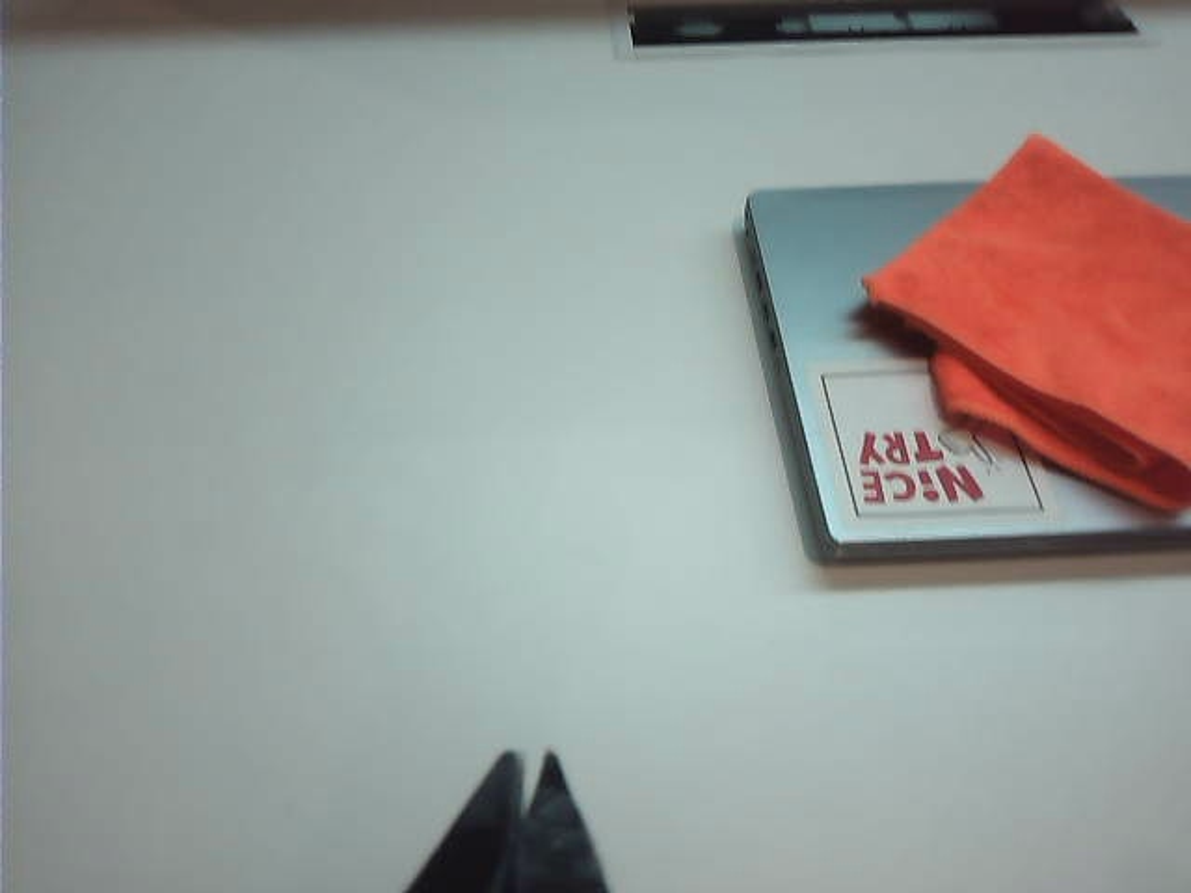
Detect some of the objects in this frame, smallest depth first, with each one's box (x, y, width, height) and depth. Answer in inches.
1. silver laptop: [744, 177, 447, 383]; 14.0 in
2. orange cloth: [863, 136, 328, 374]; 15.7 in

